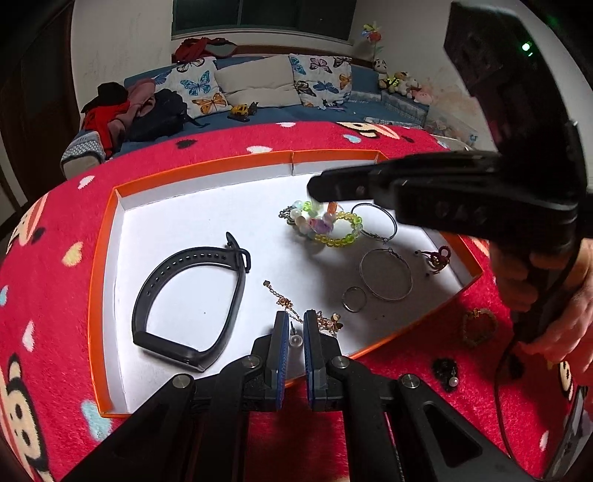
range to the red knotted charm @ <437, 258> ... 187 mm
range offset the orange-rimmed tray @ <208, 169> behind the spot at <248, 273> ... 33 mm
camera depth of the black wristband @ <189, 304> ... 140 mm
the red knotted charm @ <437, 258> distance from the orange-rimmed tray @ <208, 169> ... 233 mm
